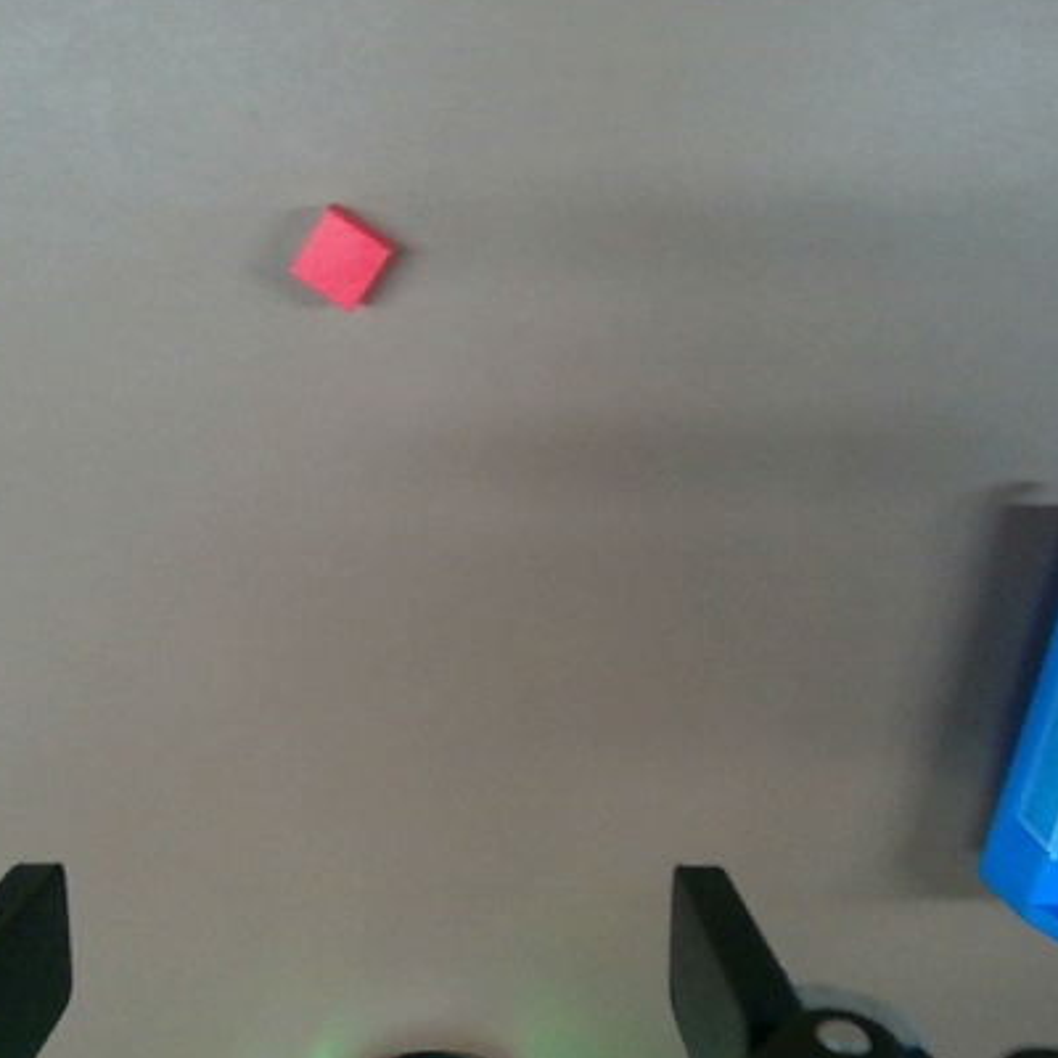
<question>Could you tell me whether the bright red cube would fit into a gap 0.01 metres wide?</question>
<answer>no</answer>
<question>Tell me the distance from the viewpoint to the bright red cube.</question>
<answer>Approximately 0.479 metres.</answer>
